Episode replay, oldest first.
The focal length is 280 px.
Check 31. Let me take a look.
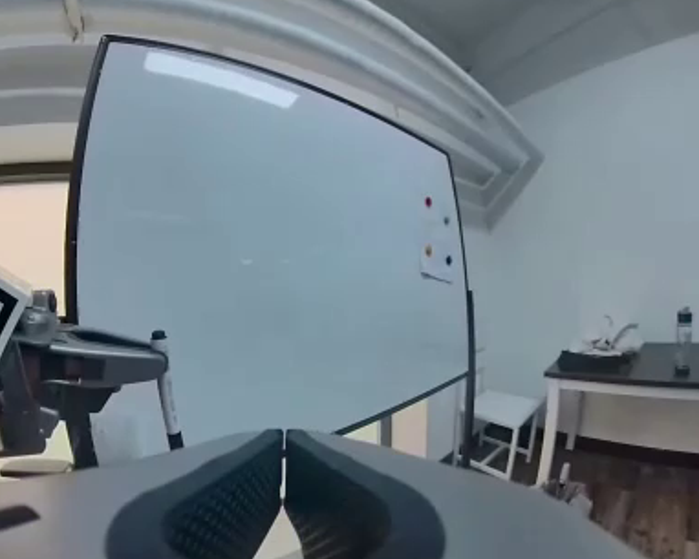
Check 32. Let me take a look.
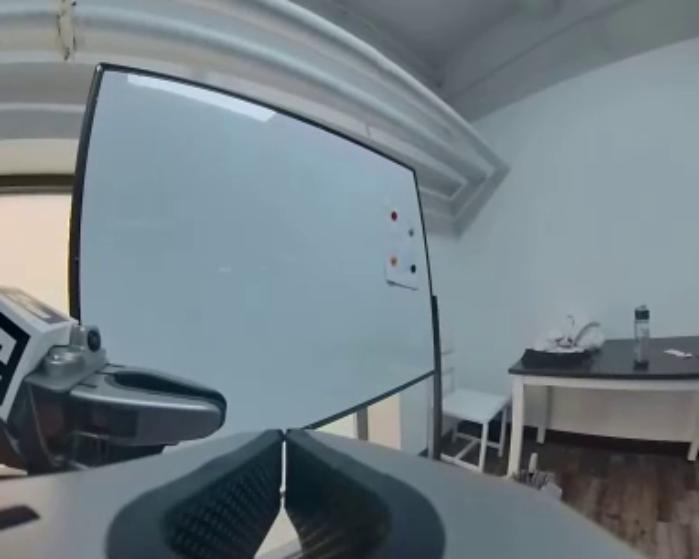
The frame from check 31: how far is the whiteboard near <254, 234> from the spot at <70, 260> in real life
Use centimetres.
33.3
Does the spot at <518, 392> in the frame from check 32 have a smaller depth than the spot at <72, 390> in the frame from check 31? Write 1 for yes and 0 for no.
0
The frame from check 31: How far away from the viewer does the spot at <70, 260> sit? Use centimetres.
29.2
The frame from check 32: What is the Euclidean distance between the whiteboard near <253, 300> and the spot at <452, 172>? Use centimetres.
199.1
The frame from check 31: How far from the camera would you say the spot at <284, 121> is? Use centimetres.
60.1
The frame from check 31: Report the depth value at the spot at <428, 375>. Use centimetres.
86.7
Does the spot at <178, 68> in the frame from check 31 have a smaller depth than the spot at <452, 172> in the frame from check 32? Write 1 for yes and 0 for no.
1
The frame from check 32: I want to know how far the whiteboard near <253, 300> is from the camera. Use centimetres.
59.1
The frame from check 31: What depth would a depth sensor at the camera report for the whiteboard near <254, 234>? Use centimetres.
51.9
